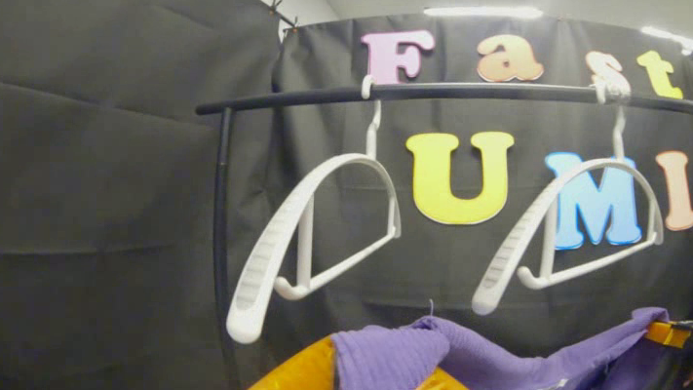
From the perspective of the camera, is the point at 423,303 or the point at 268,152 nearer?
the point at 423,303

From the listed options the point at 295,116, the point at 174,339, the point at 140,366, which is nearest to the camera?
the point at 140,366

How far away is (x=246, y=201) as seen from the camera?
102.4 cm

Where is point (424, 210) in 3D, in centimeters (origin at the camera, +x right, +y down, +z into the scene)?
(21.9, 5.0, 85.8)

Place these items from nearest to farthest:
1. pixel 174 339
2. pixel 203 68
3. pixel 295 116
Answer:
pixel 174 339 < pixel 203 68 < pixel 295 116

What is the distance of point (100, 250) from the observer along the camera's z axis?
1.933ft

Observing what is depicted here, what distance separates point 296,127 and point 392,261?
23.74 inches

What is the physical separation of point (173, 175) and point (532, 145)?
1.042m

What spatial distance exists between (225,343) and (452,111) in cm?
91.7

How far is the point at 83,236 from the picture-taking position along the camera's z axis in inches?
21.52

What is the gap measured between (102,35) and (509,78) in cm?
125.3

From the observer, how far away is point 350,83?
1.057 meters

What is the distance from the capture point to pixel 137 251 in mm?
688

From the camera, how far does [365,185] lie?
3.116 feet

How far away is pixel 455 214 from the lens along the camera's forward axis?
81.4cm

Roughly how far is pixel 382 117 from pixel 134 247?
0.880 metres

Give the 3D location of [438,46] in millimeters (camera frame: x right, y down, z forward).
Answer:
(340, -613, 987)

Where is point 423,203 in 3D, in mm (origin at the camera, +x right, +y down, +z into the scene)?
(219, 29, 866)

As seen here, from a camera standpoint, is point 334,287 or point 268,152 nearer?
point 334,287

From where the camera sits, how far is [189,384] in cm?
73.8

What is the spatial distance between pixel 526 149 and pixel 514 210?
0.207m

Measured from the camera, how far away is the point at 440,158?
87.2 centimetres
